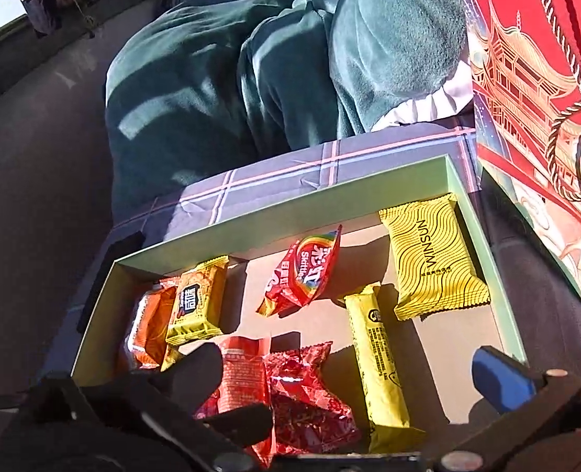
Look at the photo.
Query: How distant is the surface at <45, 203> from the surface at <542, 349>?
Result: About 127.4 centimeters.
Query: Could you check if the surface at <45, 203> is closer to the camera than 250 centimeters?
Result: Yes.
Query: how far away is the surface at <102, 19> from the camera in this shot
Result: About 127.9 centimeters.
